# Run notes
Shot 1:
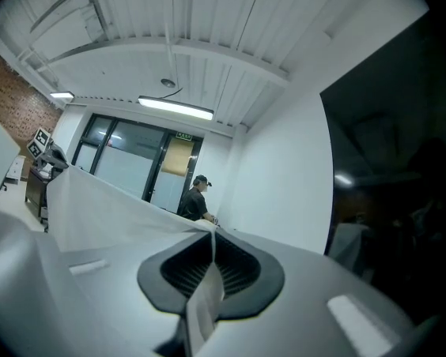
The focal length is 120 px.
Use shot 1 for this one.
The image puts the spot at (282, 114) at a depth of 1.16 m.
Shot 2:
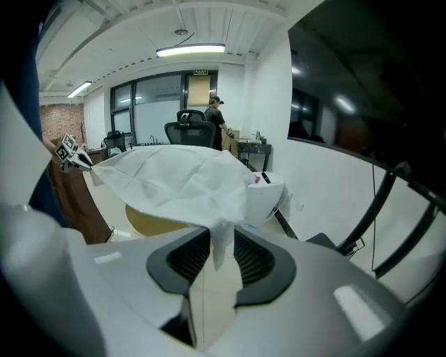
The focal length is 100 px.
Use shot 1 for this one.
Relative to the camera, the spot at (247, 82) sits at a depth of 1.33 m.
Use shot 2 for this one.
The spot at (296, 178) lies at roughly 0.97 m from the camera.
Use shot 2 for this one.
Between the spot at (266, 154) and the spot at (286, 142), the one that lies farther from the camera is the spot at (266, 154).
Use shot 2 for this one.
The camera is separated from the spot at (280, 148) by 1.23 m.
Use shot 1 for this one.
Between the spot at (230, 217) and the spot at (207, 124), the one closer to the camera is the spot at (230, 217).
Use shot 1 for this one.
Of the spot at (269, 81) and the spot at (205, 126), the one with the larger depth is the spot at (205, 126).
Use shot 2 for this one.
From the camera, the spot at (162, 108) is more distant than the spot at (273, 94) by 1.11 m.
